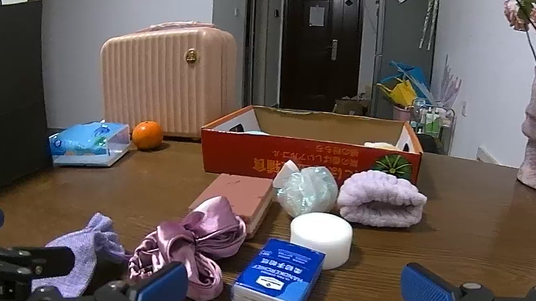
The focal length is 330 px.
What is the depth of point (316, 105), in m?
4.921
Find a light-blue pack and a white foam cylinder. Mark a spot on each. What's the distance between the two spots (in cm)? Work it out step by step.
Light-blue pack: pixel (276, 284), depth ≈ 24.0 cm
White foam cylinder: pixel (327, 234), depth ≈ 30.3 cm
Offset in the image plane ≈ 5.3 cm
Depth offset = 30.3 − 24.0 = 6.3 cm
Straight-line distance = √(offset in the image plane² + depth offset²) = √(5.3² + 6.3²) = 8.2 cm
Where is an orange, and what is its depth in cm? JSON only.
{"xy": [146, 133], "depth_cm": 58.9}
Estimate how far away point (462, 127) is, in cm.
177.3
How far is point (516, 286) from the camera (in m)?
0.274
